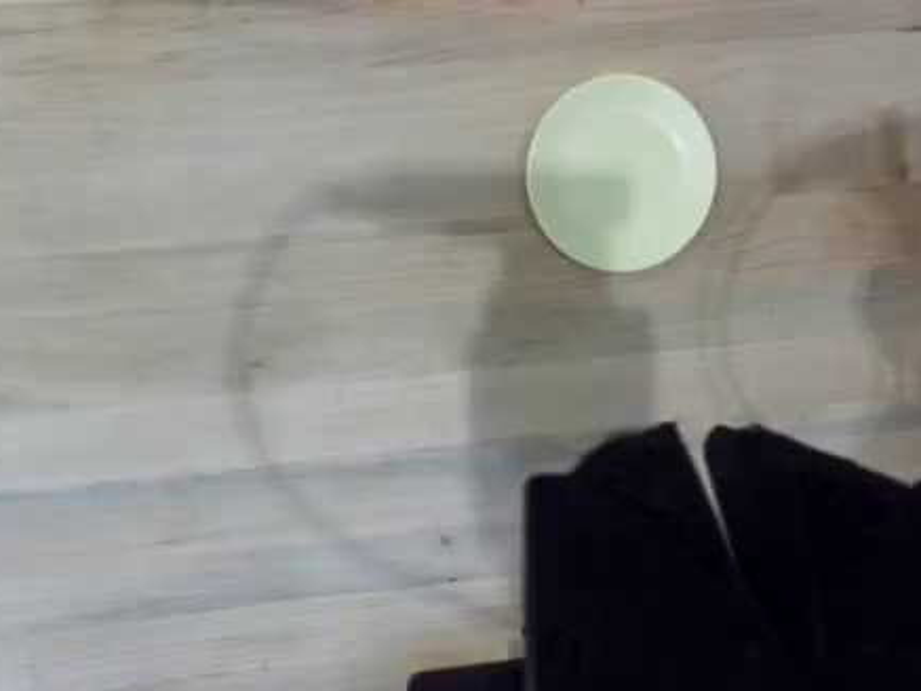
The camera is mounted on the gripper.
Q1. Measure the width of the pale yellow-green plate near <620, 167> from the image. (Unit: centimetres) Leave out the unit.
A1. 11.4

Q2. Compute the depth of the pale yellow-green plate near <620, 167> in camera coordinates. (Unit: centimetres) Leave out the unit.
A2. 46.3

